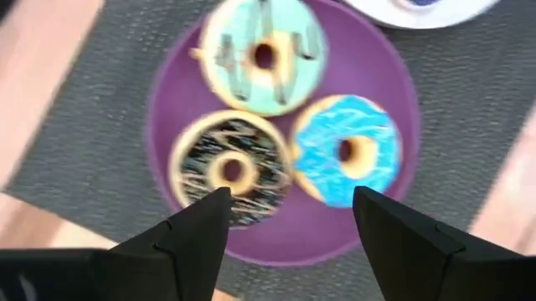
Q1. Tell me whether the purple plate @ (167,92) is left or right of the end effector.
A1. left

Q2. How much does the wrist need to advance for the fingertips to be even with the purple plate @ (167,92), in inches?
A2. 4in

